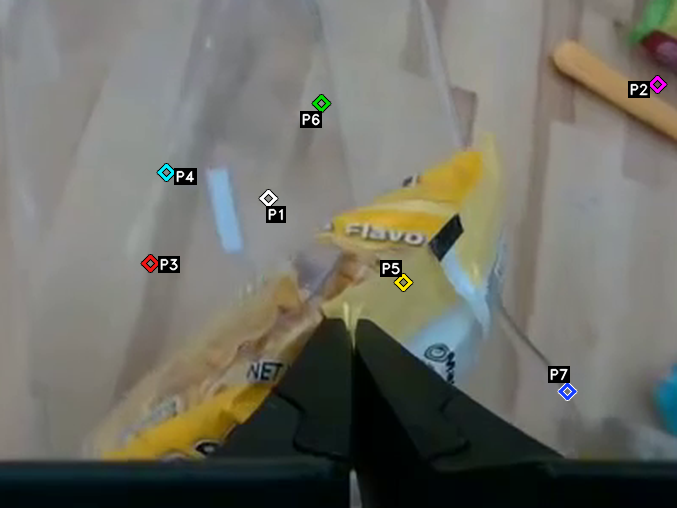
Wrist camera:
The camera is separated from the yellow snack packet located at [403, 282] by 121 mm.
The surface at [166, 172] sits 238 mm from the camera.
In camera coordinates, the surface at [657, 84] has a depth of 321 mm.
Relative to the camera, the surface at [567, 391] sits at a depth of 270 mm.
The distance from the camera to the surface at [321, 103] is 265 mm.
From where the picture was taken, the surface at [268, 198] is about 249 mm away.
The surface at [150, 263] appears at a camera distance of 229 mm.
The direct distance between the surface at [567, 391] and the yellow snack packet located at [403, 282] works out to 186 mm.
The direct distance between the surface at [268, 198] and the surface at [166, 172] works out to 47 mm.
